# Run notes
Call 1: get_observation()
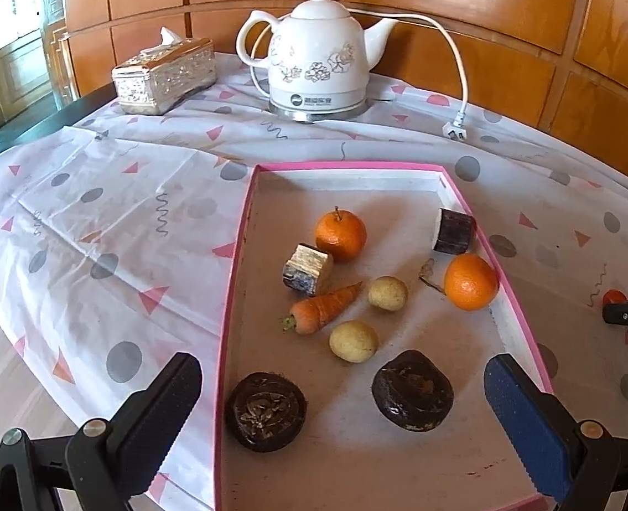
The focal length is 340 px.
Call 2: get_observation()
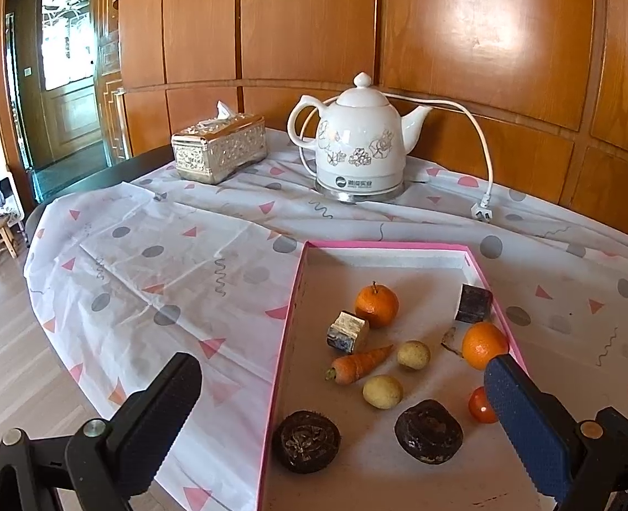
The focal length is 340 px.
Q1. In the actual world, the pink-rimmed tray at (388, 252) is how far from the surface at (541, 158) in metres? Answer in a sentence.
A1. The Euclidean distance from the pink-rimmed tray at (388, 252) to the surface at (541, 158) measures 0.348 meters.

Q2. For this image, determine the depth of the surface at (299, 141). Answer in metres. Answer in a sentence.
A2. Relative to the camera, the surface at (299, 141) sits at a depth of 0.563 meters.

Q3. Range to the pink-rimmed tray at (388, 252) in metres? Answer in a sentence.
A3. Looking through the camera, the pink-rimmed tray at (388, 252) is about 0.375 meters away.

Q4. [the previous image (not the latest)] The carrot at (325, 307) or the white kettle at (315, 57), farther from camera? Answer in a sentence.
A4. Between the carrot at (325, 307) and the white kettle at (315, 57), the object deeper in the scene is the white kettle.

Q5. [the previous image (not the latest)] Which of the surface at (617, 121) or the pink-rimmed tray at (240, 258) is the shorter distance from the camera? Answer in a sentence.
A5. Of the surface at (617, 121) and the pink-rimmed tray at (240, 258), the shallower in depth is the pink-rimmed tray at (240, 258).

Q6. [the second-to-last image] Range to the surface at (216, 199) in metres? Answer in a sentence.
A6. The surface at (216, 199) is at a depth of 0.332 meters.

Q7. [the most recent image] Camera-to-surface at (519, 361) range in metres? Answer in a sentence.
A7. The camera sees the surface at (519, 361) at a depth of 0.227 meters.

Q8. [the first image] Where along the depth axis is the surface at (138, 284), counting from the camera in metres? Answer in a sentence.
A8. The estimated depth of the surface at (138, 284) from the camera is 0.251 meters.

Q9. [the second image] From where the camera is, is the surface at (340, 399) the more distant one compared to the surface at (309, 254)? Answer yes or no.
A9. No.

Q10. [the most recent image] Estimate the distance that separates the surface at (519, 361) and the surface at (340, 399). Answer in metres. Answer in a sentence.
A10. Taking depth into account, the surface at (519, 361) and the surface at (340, 399) are 0.147 meters apart.

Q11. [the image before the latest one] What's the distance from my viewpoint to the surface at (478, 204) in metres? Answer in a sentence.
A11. Judging by eye, the surface at (478, 204) is 0.325 meters from the camera.

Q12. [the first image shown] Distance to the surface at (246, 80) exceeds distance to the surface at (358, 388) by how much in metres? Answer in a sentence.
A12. Along the depth axis, the surface at (246, 80) lies beyond the surface at (358, 388) by 0.379 meters.

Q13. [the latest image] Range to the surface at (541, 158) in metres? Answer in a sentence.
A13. The surface at (541, 158) is at a depth of 0.462 meters.

